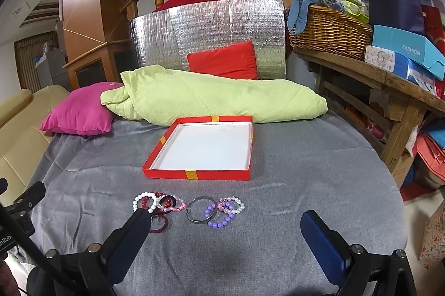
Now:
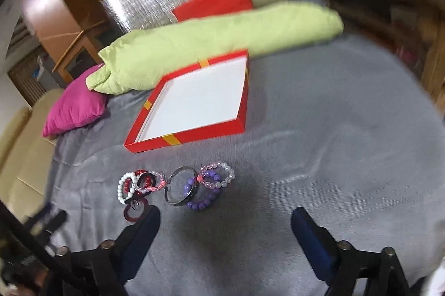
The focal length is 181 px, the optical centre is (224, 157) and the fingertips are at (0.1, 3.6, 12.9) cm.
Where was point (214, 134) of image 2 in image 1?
[227, 178]
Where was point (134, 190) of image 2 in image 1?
[155, 207]
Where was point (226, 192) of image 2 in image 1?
[237, 217]
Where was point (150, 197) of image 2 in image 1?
[170, 215]
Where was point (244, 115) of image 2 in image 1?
[249, 168]
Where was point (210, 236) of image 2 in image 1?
[226, 246]
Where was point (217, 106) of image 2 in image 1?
[227, 156]
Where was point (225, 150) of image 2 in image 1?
[235, 190]
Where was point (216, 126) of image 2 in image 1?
[230, 172]
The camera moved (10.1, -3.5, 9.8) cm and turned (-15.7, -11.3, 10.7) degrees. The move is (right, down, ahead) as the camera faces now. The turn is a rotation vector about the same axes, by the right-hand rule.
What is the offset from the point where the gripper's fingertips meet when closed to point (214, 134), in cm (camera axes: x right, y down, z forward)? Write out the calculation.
In image 1: (227, 178)
Lens distortion: small
Corrected for the turn = (227, 178) rotated by (15.7, 11.3, -10.7) degrees = (263, 124)
Shift in x = 263 − 214 = 49 px
Pixels from centre = 263 − 224 = 39 px
Depth = (focal length × move right − pixels from centre × move ahead) ÷ shift = (181 × 10.1 − 39 × 9.8) ÷ 49 = (1828.1 − 382.2) ÷ 49 = 1445.9 ÷ 49 = 29.5 cm
Right of the camera = (x − centre x) × depth ÷ focal length = (214 − 224) × 29.5 ÷ 181 = -1.6 cm
Down from the camera = (y − centre y) × depth ÷ focal length = (134 − 157) × 29.5 ÷ 181 = -3.7 cm
Offset = (right, down, depth) − fingertips = (-1.6, -3.7, 29.5) − (0.1, 3.6, 12.9) = (-1.7, -7.3, 16.6) cm
Would the fingertips close on that exact spot? no
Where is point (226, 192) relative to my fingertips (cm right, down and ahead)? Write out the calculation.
In image 1: (237, 217)
Lens distortion: small
Corrected for the turn = (237, 217) rotated by (15.7, 11.3, -10.7) degrees = (279, 160)
Shift in x = 279 − 226 = 53 px
Pixels from centre = 279 − 224 = 55 px
Depth = (focal length × move right − pixels from centre × move ahead) ÷ shift = (181 × 10.1 − 55 × 9.8) ÷ 53 = (1828.1 − 539) ÷ 53 = 1289.1 ÷ 53 = 24.3 cm
Right of the camera = (x − centre x) × depth ÷ focal length = (226 − 224) × 24.3 ÷ 181 = 0.3 cm
Down from the camera = (y − centre y) × depth ÷ focal length = (192 − 157) × 24.3 ÷ 181 = 4.7 cm
Offset = (right, down, depth) − fingertips = (0.3, 4.7, 24.3) − (0.1, 3.6, 12.9) = (0.2, 1.1, 11.4) cm
Would the fingertips close on that exact spot? no
